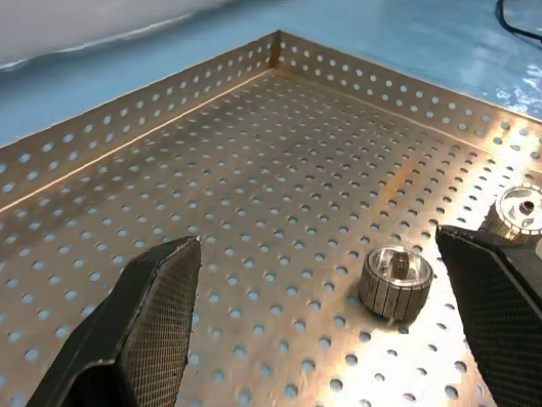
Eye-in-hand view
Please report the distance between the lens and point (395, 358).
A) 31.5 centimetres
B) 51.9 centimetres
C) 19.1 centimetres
C
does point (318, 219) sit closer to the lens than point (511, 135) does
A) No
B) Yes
B
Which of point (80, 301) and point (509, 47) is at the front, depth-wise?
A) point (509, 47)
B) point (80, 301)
B
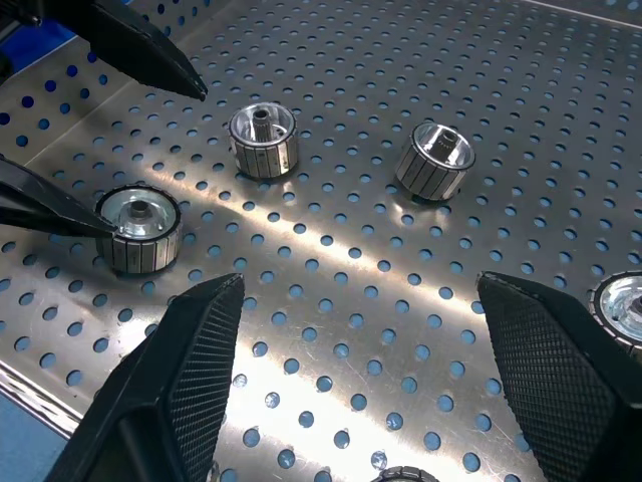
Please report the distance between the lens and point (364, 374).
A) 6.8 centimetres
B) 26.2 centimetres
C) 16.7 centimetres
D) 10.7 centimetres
C
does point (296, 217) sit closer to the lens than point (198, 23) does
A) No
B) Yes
B
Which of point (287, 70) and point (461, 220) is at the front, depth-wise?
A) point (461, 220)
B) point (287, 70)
A
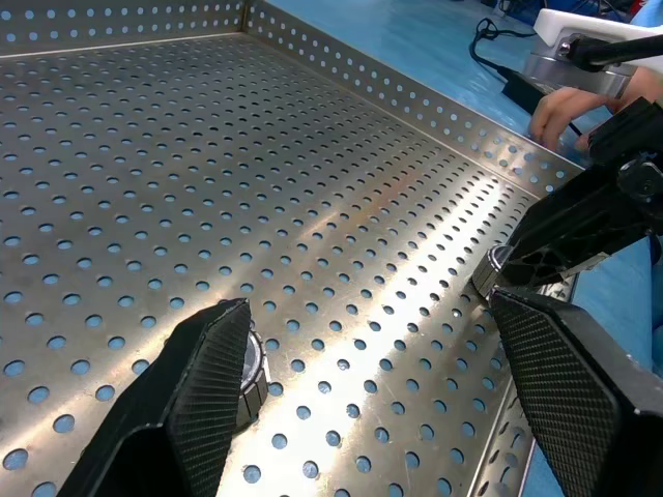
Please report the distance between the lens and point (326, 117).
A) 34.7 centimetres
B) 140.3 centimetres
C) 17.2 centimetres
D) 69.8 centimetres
A
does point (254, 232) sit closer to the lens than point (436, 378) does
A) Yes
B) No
B
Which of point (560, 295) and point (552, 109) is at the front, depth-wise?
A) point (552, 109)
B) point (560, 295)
B
